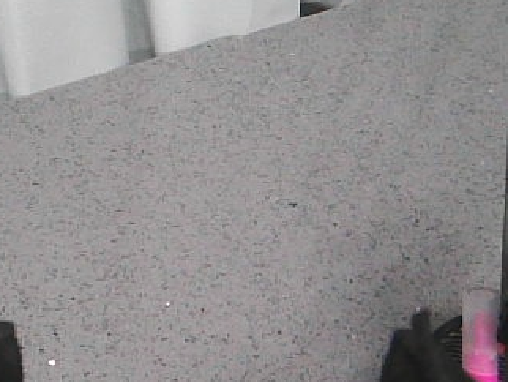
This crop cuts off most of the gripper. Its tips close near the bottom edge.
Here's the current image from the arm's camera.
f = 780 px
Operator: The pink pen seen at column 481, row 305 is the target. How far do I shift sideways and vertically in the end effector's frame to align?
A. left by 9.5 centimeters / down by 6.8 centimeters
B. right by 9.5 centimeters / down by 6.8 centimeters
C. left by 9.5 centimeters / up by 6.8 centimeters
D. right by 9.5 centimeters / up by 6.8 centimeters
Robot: B
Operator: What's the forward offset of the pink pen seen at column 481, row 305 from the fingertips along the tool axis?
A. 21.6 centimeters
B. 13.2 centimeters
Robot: B
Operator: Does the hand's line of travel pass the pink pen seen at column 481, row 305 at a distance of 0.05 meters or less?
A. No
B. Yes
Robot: A
